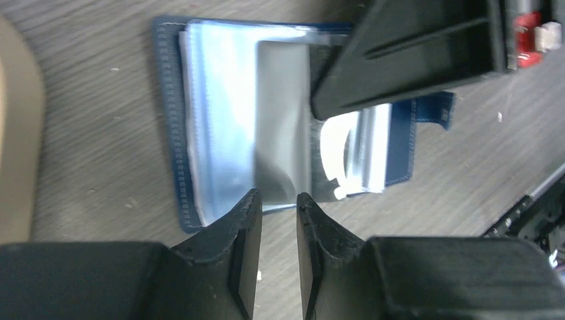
Which image half, right or left, should the arm drop a lid in so it is on the other side from the part of the navy card holder at (172, 133)? Format: JSON
Answer: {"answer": "right"}
With the camera held level facing north, which way from centre lies the navy card holder at (172, 133), east or west? Format: JSON
Answer: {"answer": "west"}
